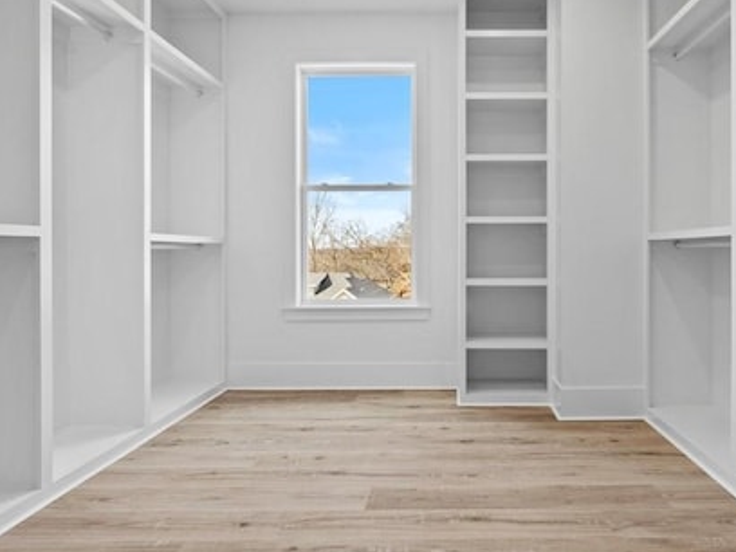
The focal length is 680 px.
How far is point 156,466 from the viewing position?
294 centimetres

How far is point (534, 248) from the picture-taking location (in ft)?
13.8

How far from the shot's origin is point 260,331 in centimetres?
455

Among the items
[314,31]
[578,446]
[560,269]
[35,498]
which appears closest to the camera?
[35,498]

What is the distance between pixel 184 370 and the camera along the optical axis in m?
4.52

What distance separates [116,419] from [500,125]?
270 cm

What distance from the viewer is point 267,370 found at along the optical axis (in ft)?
14.9

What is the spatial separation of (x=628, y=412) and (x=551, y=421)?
426 millimetres

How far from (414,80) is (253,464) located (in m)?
2.64

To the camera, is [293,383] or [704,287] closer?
[704,287]

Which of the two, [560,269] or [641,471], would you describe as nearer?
[641,471]

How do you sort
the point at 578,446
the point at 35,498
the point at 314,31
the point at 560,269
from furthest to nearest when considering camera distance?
the point at 314,31 → the point at 560,269 → the point at 578,446 → the point at 35,498

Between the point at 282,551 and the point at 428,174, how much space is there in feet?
9.32

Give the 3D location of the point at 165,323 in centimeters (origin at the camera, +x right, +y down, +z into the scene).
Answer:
(-126, 30, 449)

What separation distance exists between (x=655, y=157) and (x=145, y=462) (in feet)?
9.29

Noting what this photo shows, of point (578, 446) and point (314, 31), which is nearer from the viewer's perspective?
point (578, 446)

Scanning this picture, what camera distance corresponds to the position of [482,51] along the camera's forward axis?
13.6 feet

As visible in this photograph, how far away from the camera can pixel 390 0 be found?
417cm

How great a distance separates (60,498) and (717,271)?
10.0ft

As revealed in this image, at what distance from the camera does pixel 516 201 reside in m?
4.19

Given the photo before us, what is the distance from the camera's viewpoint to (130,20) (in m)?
3.18

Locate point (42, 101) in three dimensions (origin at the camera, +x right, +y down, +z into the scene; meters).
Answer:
(-1.11, -0.60, 2.48)

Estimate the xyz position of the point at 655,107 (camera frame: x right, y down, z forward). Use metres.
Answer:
(1.51, -0.88, 3.40)
